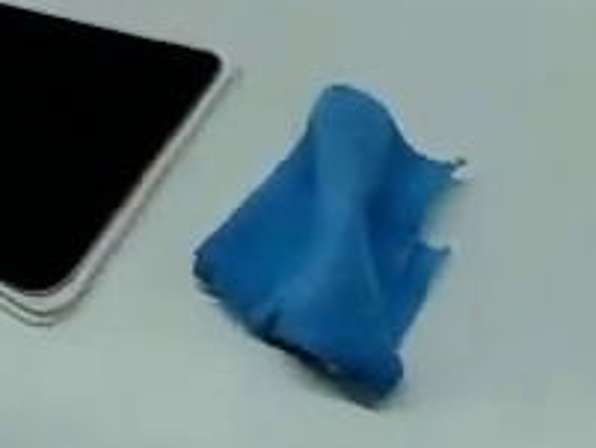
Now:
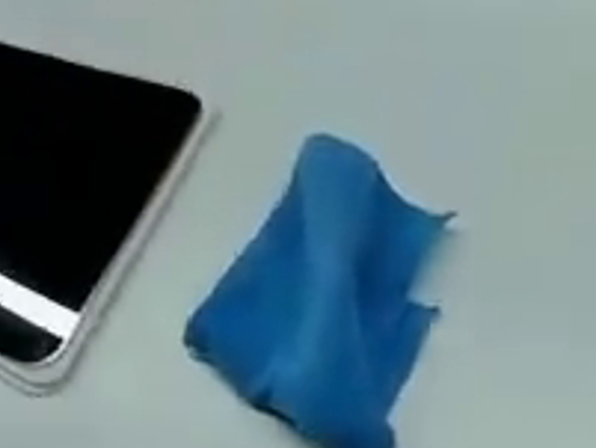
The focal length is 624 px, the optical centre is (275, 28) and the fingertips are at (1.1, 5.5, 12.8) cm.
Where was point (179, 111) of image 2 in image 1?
[199, 69]
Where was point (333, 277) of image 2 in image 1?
[345, 216]
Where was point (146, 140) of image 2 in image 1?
[165, 95]
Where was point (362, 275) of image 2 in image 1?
[373, 215]
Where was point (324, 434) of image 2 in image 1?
[331, 362]
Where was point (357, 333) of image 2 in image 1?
[368, 269]
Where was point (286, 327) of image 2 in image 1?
[295, 262]
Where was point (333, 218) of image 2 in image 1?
[346, 161]
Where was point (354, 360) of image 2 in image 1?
[364, 294]
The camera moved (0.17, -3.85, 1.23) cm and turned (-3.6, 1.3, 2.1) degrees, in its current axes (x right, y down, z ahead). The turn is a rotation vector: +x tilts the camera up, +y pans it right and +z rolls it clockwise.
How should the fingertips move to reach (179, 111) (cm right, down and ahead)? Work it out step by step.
Match in image 1: (199, 69)
Lens distortion: small
Without the rotation = (199, 69) rotated by (3.6, -1.3, -2.1) degrees = (186, 33)
Parallax in y = 33 - 111 = -78 px
Pixels from centre = 33 - 28 = 5 px
Depth = (focal length · move down - pixels from centre · move ahead) / parallax = (624 · (-3.85) - 5 · 1.23) / (-78) = (-2402.4 - 6.15) / (-78) = -2408.55 / (-78) = 30.9 cm
Right of the camera = (x - centre x) · depth / focal length = (179 - 275) · 30.9 / 624 = -4.8 cm
Down from the camera = (y - centre y) · depth / focal length = (111 - 28) · 30.9 / 624 = 4.1 cm
From the fingertips = (right, down, depth) - fingertips = (-4.8, 4.1, 30.9) - (1.1, 5.5, 12.8) = (-5.9, -1.4, 18.1) cm
Would the fingertips close on that exact spot? no
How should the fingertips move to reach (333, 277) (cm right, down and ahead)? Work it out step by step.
Match in image 1: (345, 216)
Lens distortion: too large to triangulate
Depth ≈ 20.8 cm
Right of the camera ≈ 2.0 cm
Down from the camera ≈ 8.8 cm
From the fingertips = (right, down, depth) - fingertips = (2.0, 8.8, 20.8) - (1.1, 5.5, 12.8) = (0.9, 3.3, 8.0) cm
Would the fingertips close on that exact spot? no
